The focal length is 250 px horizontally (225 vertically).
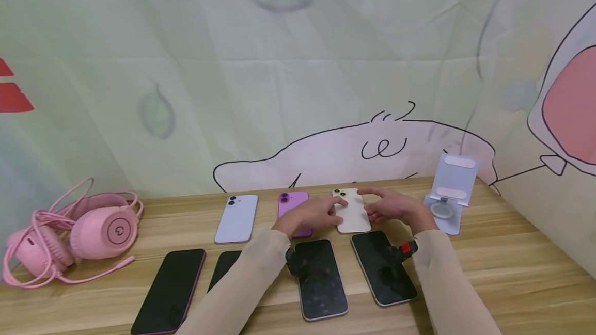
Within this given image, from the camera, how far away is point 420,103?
538mm

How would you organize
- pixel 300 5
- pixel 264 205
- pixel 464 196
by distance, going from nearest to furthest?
pixel 300 5 < pixel 464 196 < pixel 264 205

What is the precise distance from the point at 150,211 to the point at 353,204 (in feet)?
1.482

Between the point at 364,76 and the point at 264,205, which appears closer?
the point at 364,76

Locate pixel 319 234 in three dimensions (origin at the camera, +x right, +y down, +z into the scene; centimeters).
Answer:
(4.5, 15.4, 52.1)

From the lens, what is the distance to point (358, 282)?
418 mm

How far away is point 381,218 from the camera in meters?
0.530

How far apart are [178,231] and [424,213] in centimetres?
46.7

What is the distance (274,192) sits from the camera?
0.628 metres

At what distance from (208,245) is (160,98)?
1.042 feet

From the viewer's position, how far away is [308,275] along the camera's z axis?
1.407ft

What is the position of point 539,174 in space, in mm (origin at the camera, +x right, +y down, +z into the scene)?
(475, 16, 459)

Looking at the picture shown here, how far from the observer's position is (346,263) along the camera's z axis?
17.59 inches

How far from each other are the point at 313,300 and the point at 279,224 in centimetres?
14.1

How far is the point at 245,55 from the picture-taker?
17.91 inches

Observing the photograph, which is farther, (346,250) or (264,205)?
(264,205)

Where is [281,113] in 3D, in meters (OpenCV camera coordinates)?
(-0.033, -0.124, 0.528)

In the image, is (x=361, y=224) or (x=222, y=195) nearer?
(x=361, y=224)

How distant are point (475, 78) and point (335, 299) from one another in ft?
1.866

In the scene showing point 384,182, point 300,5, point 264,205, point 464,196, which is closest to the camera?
point 300,5

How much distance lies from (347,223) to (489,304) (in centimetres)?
26.8

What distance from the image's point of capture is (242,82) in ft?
1.589

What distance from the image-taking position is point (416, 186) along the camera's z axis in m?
0.627
